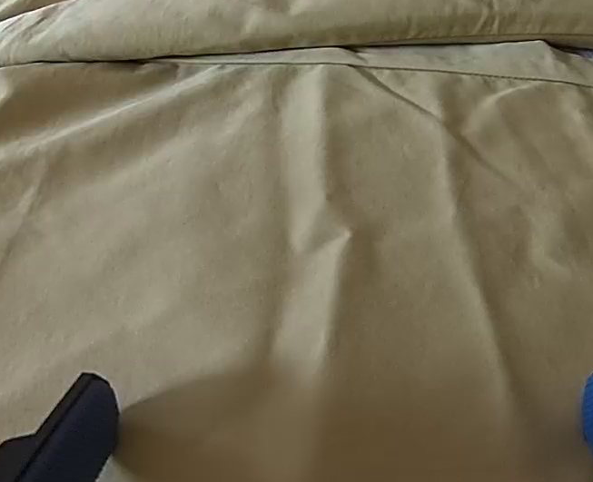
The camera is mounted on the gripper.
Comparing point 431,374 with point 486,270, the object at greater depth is point 486,270.
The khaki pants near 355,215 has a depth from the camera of 6.2 inches.
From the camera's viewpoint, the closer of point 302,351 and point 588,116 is point 302,351.
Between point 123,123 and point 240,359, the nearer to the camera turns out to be point 240,359.
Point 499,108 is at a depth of 7.7 inches.
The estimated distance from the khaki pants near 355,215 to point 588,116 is 4.2 inches.
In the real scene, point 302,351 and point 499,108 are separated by 5.0 inches, point to point.
